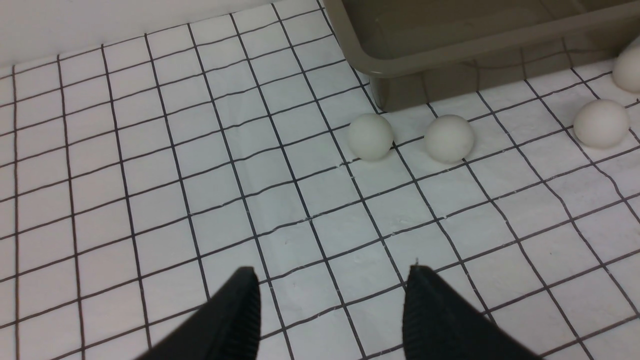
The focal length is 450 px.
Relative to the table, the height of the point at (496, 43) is 91 mm.
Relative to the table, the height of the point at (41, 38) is 22 mm.
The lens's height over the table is 338 mm.
